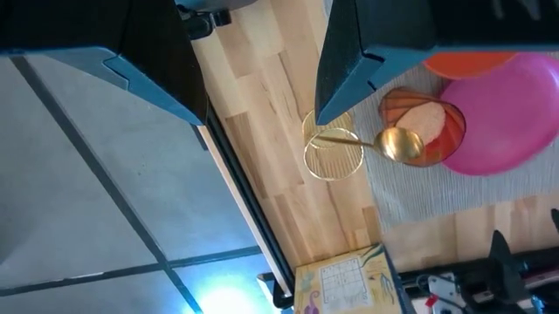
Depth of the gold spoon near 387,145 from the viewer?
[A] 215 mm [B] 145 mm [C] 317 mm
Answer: [C]
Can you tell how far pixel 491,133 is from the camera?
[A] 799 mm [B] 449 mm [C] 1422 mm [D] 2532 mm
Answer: [B]
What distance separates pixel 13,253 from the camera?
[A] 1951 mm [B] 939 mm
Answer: [A]
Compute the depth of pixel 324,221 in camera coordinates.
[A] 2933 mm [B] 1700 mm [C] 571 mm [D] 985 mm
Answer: [C]
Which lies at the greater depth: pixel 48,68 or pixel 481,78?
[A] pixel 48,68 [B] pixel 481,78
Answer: [A]
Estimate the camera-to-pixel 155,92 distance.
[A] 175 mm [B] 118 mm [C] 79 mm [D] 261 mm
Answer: [C]
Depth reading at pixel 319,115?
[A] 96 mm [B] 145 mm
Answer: [A]
